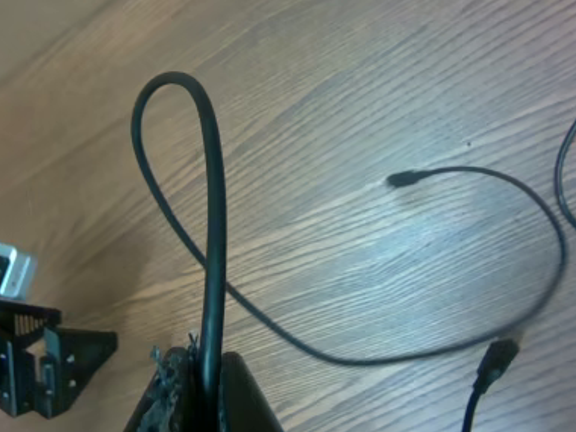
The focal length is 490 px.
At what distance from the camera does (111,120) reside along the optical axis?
59.7 cm

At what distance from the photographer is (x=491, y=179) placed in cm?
46.9

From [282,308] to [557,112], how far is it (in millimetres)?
306

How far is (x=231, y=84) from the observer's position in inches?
21.74

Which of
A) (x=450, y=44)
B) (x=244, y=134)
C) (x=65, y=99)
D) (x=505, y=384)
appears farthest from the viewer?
(x=65, y=99)

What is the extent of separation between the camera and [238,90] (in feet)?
1.799

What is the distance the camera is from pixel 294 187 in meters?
0.521

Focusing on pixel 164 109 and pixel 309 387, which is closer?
pixel 309 387

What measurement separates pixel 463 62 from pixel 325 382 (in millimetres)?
332

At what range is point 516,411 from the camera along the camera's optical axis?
0.450m

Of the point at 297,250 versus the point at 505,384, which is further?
the point at 297,250

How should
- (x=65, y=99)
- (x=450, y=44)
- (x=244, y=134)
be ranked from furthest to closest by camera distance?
(x=65, y=99), (x=244, y=134), (x=450, y=44)

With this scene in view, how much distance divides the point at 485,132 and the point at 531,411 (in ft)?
0.789

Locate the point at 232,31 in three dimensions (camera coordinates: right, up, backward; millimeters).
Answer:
(-64, 214, -557)

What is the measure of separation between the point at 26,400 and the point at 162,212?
25.3cm

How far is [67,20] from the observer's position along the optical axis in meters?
0.614

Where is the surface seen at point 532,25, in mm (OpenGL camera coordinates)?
(218, 173, -469)

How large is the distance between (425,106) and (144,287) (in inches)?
14.16

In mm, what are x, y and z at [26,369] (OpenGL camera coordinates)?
(-207, -122, -369)

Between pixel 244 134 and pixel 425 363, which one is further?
pixel 244 134

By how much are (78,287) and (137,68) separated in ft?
0.936

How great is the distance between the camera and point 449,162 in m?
0.480

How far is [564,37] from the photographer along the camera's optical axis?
0.461 m
